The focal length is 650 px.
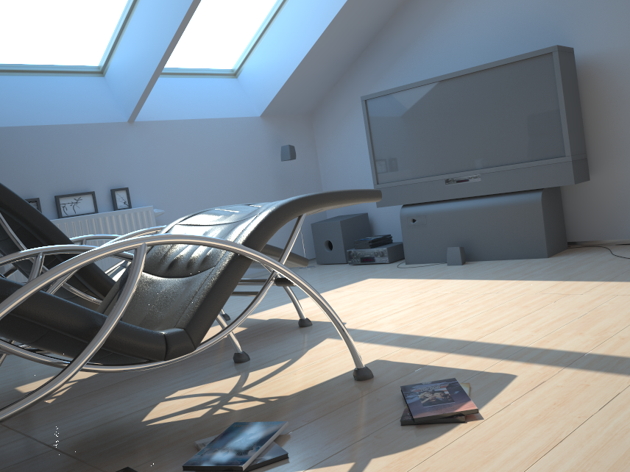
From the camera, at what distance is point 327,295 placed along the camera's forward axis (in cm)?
445

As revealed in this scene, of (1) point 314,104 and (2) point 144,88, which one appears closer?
(2) point 144,88

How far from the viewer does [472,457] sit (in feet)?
5.38

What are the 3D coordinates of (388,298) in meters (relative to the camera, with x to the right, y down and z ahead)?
(0.45, 0.38, 4.01)

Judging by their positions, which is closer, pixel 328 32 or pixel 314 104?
pixel 328 32

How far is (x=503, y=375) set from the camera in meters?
2.23

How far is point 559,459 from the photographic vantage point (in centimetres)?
156

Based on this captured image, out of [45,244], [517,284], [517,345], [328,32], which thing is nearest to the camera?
[517,345]

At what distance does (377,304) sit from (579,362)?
1698mm

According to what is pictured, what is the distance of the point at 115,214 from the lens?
5.08m

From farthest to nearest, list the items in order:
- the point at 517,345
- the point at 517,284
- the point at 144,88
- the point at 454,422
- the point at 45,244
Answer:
1. the point at 144,88
2. the point at 517,284
3. the point at 45,244
4. the point at 517,345
5. the point at 454,422

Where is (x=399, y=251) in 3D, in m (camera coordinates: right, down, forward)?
(0.74, 0.13, 5.73)

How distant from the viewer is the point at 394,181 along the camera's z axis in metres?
5.42

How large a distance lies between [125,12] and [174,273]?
338 centimetres

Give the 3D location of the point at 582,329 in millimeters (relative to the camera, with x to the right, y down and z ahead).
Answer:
(1088, 382, 2638)

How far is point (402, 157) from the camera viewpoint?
5323mm

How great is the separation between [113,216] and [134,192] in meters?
0.34

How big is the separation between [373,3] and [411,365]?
3.84 meters

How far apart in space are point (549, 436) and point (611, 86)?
3.58 meters

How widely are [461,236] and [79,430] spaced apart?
3386 millimetres

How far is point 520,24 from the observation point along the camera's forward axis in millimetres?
4951

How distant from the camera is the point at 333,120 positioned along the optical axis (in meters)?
6.52
